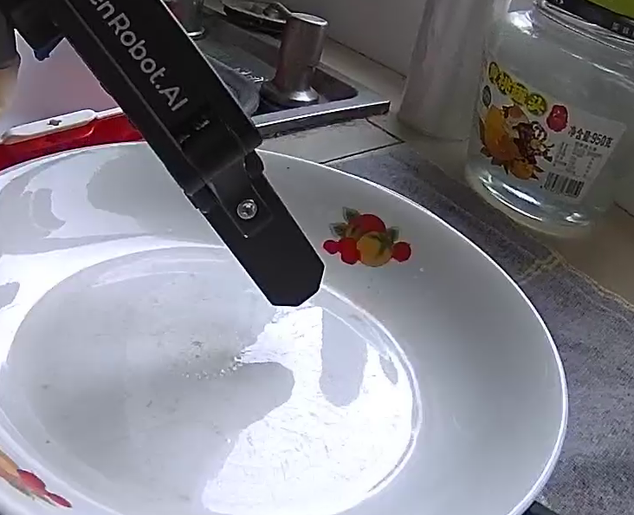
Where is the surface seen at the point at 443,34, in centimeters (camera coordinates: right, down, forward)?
(8.5, -14.9, 40.8)

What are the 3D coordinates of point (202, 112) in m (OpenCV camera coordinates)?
(-0.022, -0.029, 0.126)

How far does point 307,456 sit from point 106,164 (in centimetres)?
10.5

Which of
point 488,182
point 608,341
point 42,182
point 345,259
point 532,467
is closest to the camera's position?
point 532,467

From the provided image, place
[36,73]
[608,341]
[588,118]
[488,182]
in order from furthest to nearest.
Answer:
[36,73]
[488,182]
[588,118]
[608,341]

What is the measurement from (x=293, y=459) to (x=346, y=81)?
14.80 inches

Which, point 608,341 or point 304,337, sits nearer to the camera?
point 304,337

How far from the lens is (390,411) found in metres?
0.163

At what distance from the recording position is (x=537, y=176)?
0.353m

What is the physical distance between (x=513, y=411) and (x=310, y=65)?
0.349m

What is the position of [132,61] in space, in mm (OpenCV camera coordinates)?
(-35, -39, 119)

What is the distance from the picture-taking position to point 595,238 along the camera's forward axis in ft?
1.240

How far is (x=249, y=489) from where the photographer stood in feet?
0.445

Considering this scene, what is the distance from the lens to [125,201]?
0.188m

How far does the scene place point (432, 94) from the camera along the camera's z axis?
0.431 metres

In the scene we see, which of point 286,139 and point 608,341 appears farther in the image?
point 286,139

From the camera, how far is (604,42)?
0.311m

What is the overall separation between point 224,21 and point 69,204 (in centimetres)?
43.5

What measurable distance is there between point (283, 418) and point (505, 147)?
10.08 inches

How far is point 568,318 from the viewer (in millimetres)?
298

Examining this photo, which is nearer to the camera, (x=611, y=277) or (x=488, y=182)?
(x=611, y=277)

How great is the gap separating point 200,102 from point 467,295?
10.1 cm

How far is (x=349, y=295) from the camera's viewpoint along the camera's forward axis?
202mm
